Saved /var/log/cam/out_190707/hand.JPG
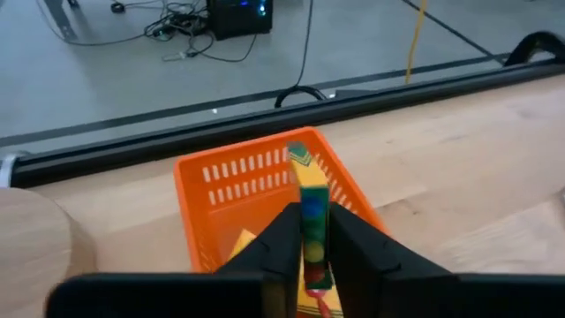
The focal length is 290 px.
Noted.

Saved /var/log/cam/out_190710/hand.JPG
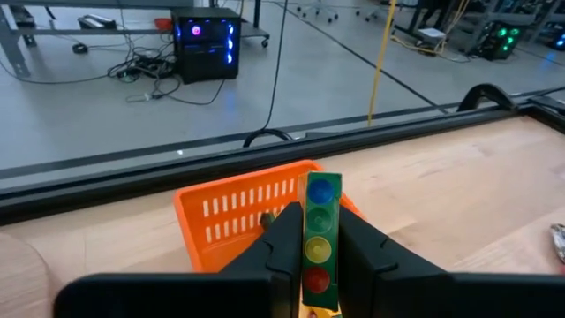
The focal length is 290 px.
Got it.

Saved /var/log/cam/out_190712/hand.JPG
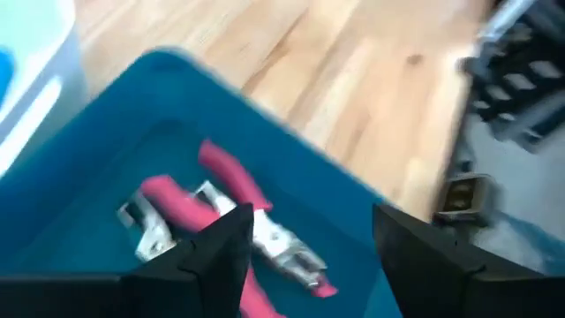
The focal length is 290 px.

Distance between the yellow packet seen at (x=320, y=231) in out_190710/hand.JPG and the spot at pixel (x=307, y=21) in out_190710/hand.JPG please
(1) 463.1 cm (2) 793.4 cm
(1) 463.1 cm

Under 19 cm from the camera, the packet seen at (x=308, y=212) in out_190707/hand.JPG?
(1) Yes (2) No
(1) Yes

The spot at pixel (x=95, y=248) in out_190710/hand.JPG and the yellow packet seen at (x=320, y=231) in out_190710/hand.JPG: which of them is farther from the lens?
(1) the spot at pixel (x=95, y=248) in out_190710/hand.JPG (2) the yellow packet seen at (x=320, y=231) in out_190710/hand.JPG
(1) the spot at pixel (x=95, y=248) in out_190710/hand.JPG

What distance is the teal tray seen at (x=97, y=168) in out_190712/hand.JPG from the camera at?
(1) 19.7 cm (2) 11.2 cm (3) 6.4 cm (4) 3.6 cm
(1) 19.7 cm

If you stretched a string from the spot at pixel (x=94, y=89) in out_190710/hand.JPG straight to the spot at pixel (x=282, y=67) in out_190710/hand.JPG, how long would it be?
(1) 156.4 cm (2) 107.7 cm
(1) 156.4 cm

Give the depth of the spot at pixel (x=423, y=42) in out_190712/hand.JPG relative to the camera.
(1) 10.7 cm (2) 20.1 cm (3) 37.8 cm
(3) 37.8 cm

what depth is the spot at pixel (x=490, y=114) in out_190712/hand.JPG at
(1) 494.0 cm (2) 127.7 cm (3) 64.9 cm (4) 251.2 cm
(3) 64.9 cm

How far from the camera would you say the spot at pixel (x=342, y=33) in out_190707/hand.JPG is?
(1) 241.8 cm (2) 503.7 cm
(1) 241.8 cm

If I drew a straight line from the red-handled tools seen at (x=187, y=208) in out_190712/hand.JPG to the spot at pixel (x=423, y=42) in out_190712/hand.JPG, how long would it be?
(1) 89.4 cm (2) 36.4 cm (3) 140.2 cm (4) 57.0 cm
(2) 36.4 cm

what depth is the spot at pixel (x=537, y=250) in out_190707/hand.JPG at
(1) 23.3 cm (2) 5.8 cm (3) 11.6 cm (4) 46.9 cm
(1) 23.3 cm

